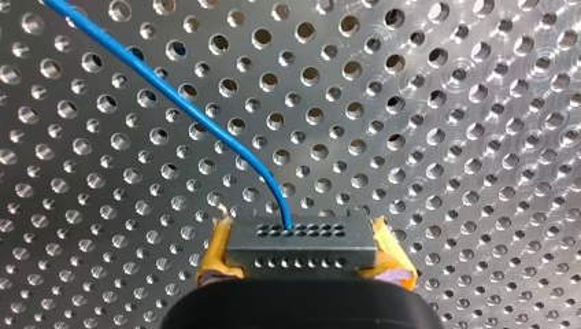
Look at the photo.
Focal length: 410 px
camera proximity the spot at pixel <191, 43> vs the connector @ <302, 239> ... the connector @ <302, 239>
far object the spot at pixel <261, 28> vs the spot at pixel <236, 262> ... the spot at pixel <261, 28>
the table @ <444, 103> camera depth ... 20.5 cm
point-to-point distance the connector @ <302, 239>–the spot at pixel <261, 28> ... 11.1 cm
